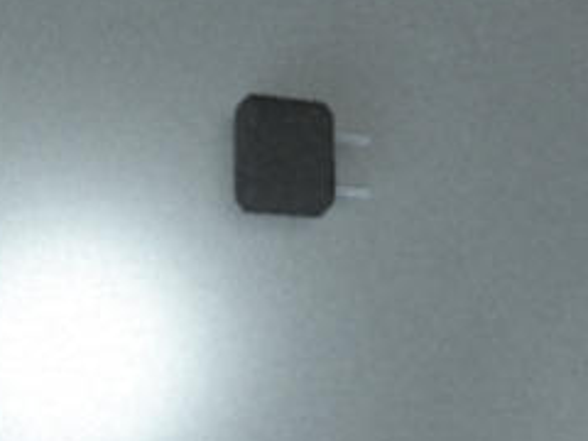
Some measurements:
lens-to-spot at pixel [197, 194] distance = 30 centimetres
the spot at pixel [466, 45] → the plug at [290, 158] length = 10 centimetres
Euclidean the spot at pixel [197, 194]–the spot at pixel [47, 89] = 6 centimetres
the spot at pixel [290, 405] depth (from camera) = 29 centimetres
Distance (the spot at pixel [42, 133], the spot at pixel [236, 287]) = 8 centimetres
